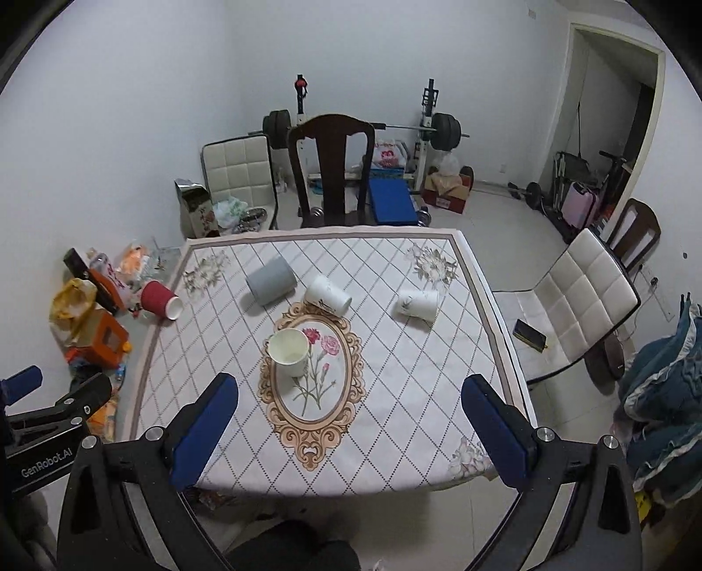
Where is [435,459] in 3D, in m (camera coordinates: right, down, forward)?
(0.159, 0.296, 0.416)

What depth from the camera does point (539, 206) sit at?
2.335 metres

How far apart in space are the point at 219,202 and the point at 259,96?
4.004 ft

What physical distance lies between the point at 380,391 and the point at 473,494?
0.894m

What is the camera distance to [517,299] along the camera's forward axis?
3.383 ft

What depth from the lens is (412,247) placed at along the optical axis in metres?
0.762

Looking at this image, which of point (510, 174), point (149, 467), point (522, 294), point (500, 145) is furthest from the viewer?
point (510, 174)

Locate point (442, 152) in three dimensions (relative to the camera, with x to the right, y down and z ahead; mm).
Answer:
(766, -1190, 1882)

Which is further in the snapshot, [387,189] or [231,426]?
[387,189]

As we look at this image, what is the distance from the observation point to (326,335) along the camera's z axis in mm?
584

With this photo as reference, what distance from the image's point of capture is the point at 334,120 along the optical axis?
3.527ft

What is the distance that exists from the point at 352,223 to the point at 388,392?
107.2 centimetres

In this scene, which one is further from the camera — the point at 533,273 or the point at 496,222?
the point at 496,222

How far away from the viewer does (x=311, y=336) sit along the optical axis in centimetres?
58.2

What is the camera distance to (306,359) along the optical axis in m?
0.468

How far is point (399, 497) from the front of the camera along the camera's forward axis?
879 mm

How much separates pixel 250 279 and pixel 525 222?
2657 millimetres

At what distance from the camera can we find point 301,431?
1.490ft

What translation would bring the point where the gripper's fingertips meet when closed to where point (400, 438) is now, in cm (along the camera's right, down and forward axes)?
(9.4, 22.2, 31.7)

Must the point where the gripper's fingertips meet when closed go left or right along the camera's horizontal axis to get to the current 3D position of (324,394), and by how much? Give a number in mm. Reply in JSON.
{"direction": "left", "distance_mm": 48}

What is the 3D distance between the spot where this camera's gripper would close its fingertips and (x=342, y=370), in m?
0.420

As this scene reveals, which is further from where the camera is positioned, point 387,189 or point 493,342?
point 387,189

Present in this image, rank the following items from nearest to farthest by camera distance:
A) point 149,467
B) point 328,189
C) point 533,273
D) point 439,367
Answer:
point 149,467 → point 439,367 → point 328,189 → point 533,273

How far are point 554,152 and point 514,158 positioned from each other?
0.548m

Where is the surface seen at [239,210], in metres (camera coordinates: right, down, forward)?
(-0.587, -0.471, 1.321)

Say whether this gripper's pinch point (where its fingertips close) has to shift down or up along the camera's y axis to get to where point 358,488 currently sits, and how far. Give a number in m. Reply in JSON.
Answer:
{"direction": "down", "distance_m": 0.295}

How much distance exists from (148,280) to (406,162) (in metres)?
2.070
